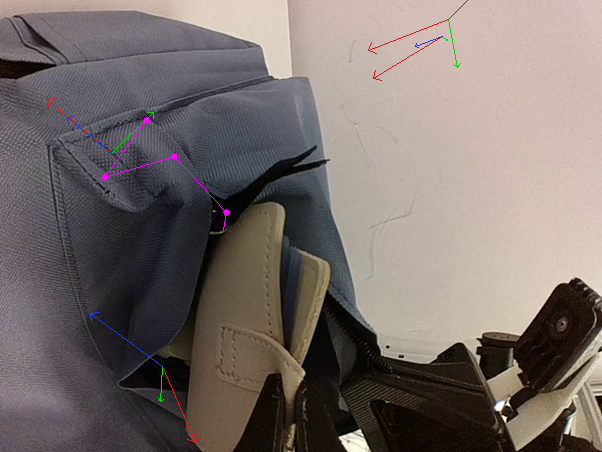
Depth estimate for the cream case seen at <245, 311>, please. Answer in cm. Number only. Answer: 10.8
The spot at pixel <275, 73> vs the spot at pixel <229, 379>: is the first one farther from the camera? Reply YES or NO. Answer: YES.
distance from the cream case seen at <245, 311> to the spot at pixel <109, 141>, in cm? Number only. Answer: 8.6
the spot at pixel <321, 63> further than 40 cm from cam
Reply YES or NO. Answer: YES.
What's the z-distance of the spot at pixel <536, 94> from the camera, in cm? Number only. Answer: 43.8
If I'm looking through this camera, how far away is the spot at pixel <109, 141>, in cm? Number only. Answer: 11.3
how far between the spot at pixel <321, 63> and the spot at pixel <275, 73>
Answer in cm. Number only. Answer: 12.6
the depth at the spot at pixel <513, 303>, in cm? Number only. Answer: 56.8
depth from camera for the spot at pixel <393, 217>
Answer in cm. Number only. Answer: 61.6
